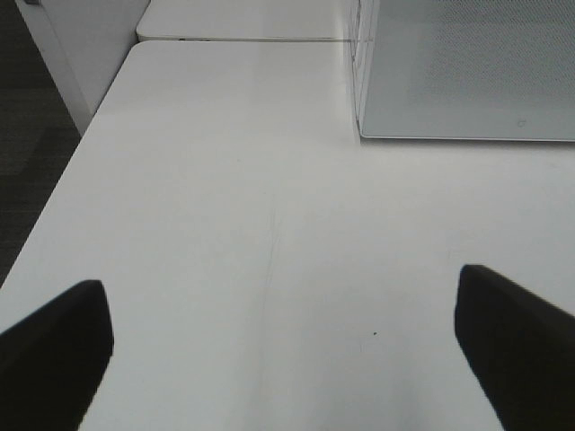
Query: Distance from camera to pixel column 207, row 294: does it exceed 0.6 m? Format: JSON
Result: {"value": false}
Query: Which one's nearer, pixel column 531, row 309 or pixel column 427, row 194? Format: JSON
Result: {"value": "pixel column 531, row 309"}
Query: What's the depth to pixel column 261, row 215? Measure in metres. Format: JSON
Result: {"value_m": 0.472}
Query: how far pixel column 415, row 20 from pixel column 238, row 191
Measure in metres. Format: JSON
Result: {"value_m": 0.248}
Query: Looking at this photo, is pixel column 319, row 87 or pixel column 415, row 20 farther from where the picture was taken? Format: JSON
Result: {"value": "pixel column 319, row 87"}
Query: How far back from the lens is pixel column 238, row 191? Measure in metres. Format: JSON
Result: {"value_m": 0.496}
Query: Length of the straight line joining pixel column 319, row 87 and pixel column 207, row 294? Measure in metres. Format: JSON
Result: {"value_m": 0.345}
